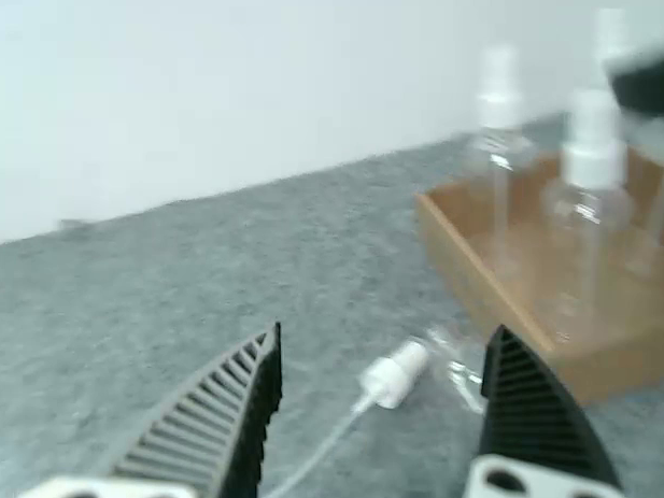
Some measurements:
what depth is pixel (415, 449) at
Use a full sentence.
Along the camera's viewing axis, pixel (415, 449) is 24.9 centimetres out.

How far does the camera sit from pixel (494, 243)? Use a full sentence.
Pixel (494, 243) has a depth from the camera of 35.2 centimetres.

Which is closer to where the photo was taken from, pixel (357, 457) or pixel (527, 122)? Use a full sentence.
Out of pixel (357, 457) and pixel (527, 122), closest to the camera is pixel (357, 457).

I'd like the distance from the camera to pixel (228, 300). Use a full sentence.
Pixel (228, 300) appears at a camera distance of 35.7 centimetres.

If I'm looking through this camera, how far away is pixel (376, 454)? Use a full sentence.
Along the camera's viewing axis, pixel (376, 454) is 25.1 centimetres out.

From where this photo was taken, how far away is pixel (328, 286)? Use a full sentence.
The camera's distance to pixel (328, 286) comes out to 35.2 centimetres.

Any idea how far pixel (494, 243) is from pixel (527, 122)? Use a full sentence.
The actual distance between pixel (494, 243) and pixel (527, 122) is close to 20.1 centimetres.

